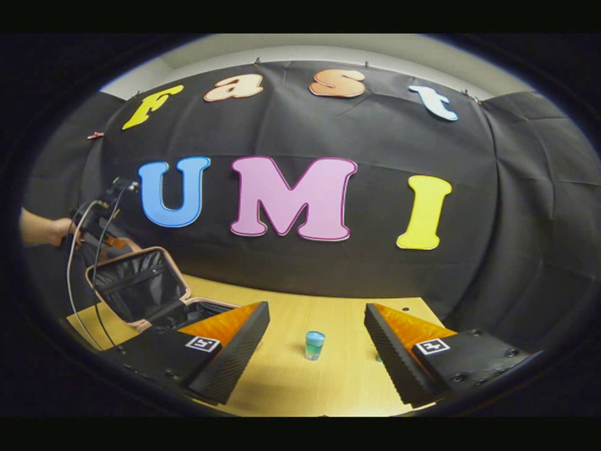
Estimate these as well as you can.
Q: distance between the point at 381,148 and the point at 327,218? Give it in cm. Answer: approximately 28.8 cm
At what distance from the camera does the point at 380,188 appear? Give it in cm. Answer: approximately 49.8 cm
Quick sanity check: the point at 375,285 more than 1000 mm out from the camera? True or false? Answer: false
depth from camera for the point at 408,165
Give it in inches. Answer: approximately 18.3 in
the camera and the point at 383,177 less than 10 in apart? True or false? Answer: false
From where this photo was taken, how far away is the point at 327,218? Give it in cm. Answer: approximately 54.2 cm
